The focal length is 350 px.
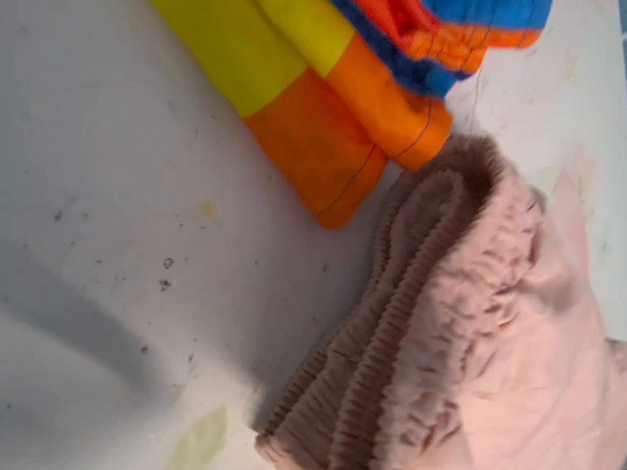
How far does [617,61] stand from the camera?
1.121 ft

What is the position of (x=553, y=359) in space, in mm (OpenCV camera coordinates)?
(122, 58, 159)

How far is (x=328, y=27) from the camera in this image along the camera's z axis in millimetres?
125

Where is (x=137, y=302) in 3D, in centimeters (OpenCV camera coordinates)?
(-5.2, 2.0, 11.1)

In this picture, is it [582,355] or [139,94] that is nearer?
[139,94]

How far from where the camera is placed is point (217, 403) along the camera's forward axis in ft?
0.408

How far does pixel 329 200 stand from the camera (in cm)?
13.6

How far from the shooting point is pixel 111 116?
10.9 centimetres

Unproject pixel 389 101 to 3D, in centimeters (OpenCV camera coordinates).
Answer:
(2.9, -4.5, 13.5)

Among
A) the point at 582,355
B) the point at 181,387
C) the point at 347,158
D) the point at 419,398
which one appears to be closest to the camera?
the point at 419,398

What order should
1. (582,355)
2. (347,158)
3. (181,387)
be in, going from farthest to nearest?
(582,355) > (347,158) > (181,387)

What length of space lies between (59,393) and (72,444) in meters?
0.015

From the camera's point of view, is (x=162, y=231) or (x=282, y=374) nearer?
(x=162, y=231)

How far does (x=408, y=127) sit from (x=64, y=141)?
0.348 feet

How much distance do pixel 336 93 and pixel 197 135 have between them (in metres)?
0.050

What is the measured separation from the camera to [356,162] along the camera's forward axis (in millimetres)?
141

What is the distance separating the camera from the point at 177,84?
118 millimetres

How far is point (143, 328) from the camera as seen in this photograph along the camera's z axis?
0.368 ft

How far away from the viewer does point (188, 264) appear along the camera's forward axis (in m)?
0.120

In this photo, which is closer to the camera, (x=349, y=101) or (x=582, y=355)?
(x=349, y=101)

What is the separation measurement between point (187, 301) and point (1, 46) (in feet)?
0.231

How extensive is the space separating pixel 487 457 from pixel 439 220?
0.381 ft

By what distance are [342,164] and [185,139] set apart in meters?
0.053
